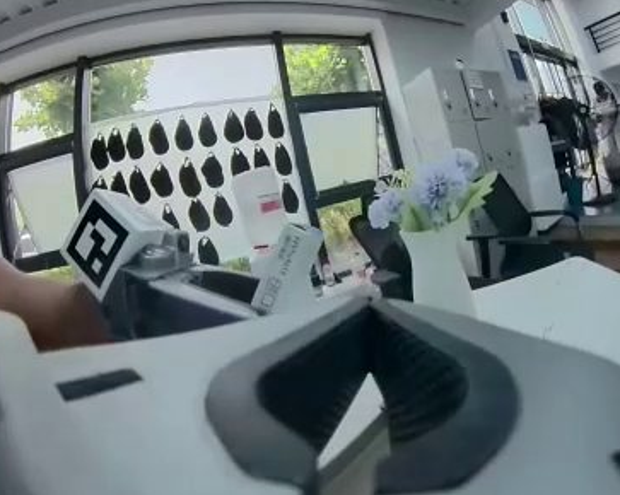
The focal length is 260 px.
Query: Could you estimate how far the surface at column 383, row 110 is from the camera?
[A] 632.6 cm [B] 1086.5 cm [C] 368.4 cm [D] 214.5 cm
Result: [D] 214.5 cm
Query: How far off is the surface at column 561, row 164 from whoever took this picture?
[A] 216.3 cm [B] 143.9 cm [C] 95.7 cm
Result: [A] 216.3 cm
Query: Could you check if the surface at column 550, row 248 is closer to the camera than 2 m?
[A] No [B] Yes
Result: [B] Yes
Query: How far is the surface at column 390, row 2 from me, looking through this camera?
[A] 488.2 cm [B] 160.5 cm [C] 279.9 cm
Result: [B] 160.5 cm
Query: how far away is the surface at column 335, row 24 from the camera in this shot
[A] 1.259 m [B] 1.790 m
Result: [B] 1.790 m
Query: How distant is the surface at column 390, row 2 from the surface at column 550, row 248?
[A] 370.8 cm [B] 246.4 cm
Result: [B] 246.4 cm
